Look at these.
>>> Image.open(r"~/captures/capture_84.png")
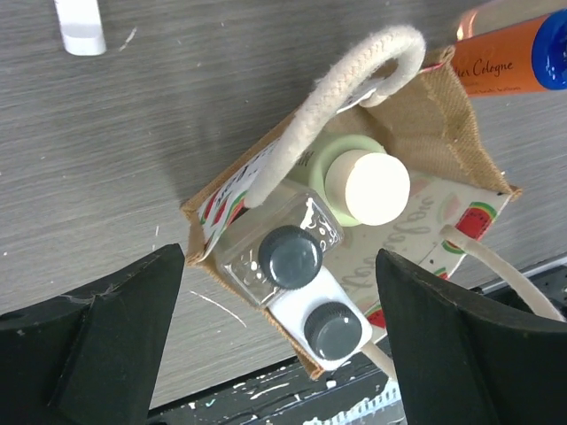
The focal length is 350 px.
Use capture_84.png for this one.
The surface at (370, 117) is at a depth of 36.9 cm.
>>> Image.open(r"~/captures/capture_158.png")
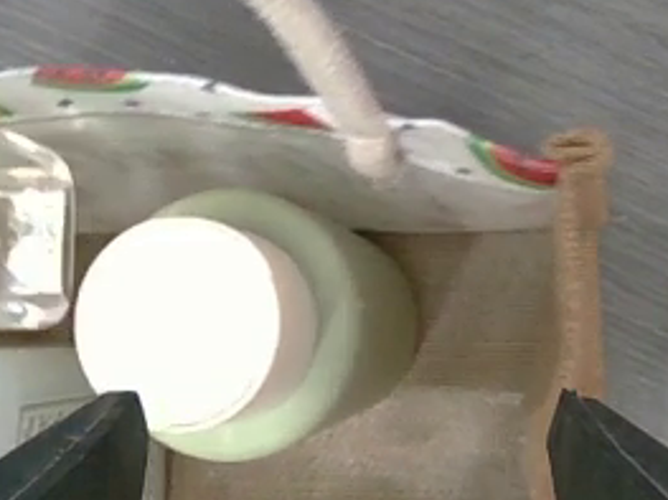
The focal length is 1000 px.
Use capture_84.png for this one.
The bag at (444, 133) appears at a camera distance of 25.6 cm.
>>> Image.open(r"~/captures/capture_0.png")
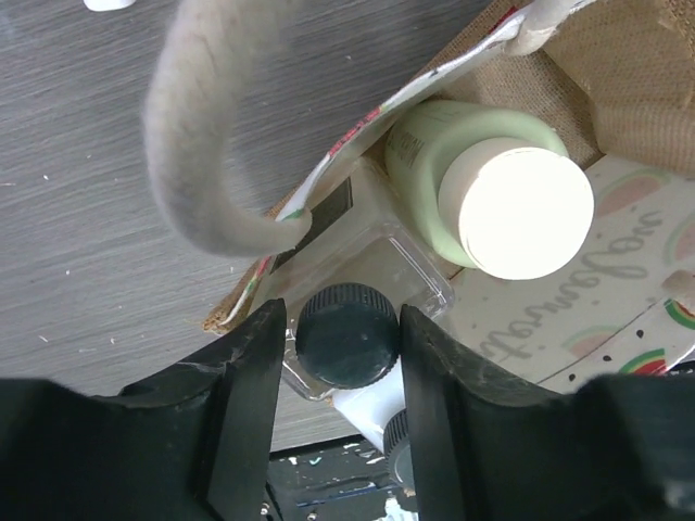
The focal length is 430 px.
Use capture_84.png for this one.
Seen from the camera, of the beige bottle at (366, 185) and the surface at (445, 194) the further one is the surface at (445, 194).
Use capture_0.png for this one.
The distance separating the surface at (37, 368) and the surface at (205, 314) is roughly 16.1 cm.
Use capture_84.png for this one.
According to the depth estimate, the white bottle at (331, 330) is 21.4 cm from the camera.
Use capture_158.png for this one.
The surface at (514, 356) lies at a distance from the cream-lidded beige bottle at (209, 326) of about 16.5 cm.
